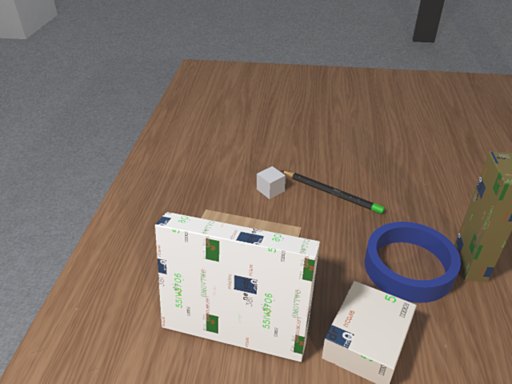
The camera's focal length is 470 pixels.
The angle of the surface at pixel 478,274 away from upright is 0°.
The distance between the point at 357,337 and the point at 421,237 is 17.2 cm.
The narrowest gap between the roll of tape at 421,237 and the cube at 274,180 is 13.6 cm.
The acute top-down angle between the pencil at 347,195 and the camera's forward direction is 56°.
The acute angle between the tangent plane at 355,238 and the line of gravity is 90°.
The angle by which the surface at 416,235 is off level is 90°.
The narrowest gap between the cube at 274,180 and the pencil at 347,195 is 2.1 cm.
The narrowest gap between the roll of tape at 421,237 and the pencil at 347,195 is 3.7 cm.
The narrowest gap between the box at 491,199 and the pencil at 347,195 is 8.8 cm.
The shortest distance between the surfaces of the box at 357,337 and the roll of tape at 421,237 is 2.6 cm.
